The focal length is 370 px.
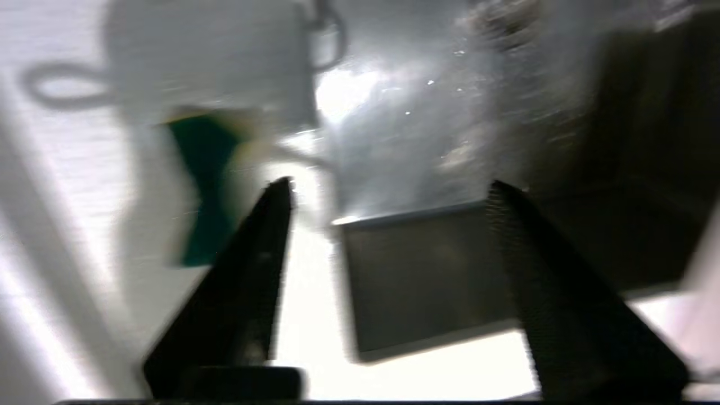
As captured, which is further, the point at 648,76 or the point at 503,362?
the point at 648,76

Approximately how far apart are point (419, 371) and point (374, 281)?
10.8 centimetres

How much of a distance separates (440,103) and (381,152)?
3.69 inches

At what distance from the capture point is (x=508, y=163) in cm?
50.4

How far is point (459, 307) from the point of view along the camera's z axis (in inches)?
14.64

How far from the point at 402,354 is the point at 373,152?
241mm

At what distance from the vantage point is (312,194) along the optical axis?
1.515 ft

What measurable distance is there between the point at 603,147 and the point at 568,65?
13.9 centimetres

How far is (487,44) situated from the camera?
0.435 meters

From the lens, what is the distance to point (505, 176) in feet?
1.681

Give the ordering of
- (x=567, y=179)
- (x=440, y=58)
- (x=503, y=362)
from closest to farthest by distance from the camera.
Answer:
(x=503, y=362)
(x=440, y=58)
(x=567, y=179)

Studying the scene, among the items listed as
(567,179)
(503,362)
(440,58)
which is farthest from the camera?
(567,179)

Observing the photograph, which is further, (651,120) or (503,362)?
(651,120)

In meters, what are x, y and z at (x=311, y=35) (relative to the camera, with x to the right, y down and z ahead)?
(-0.053, -0.186, 0.396)

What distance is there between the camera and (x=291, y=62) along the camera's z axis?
1.326 ft

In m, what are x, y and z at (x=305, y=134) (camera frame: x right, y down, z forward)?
(-0.066, -0.087, 0.435)

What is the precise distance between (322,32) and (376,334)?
0.317 meters

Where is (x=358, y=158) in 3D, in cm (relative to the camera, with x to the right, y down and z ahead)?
(-0.3, -6.2, 46.0)

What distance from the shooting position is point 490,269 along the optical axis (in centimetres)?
41.7

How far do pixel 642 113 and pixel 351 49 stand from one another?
1.372 feet

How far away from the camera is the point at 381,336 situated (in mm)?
343

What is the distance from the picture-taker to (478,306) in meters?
0.372
